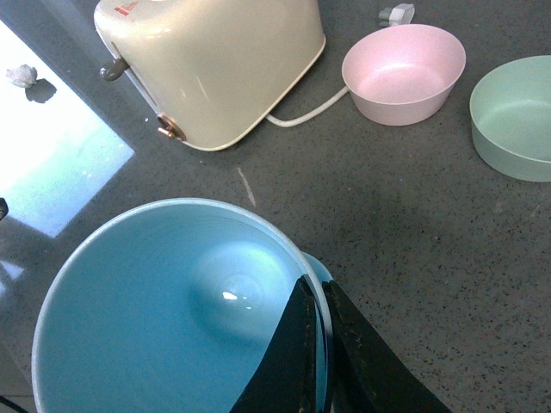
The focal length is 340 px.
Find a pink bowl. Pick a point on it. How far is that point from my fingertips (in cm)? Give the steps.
Where the fingertips would meet: at (302, 287), depth ≈ 10.0 cm
Pink bowl: at (404, 72), depth ≈ 38.0 cm
Ahead = object depth - fingertip depth = 38.0 - 10.0 = 28.0 cm
Right of the fingertips ≈ 13.5 cm
Down from the fingertips ≈ -17.6 cm
Distance = √(ahead² + right² + down²) = √(28.0² + 13.5² + (-17.6)²) = 35.7 cm
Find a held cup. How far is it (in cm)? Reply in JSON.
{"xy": [164, 318], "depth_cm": 14.3}
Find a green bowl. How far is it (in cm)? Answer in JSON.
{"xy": [516, 116], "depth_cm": 32.0}
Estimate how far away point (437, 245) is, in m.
0.290
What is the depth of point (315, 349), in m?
0.073
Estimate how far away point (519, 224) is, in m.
0.280
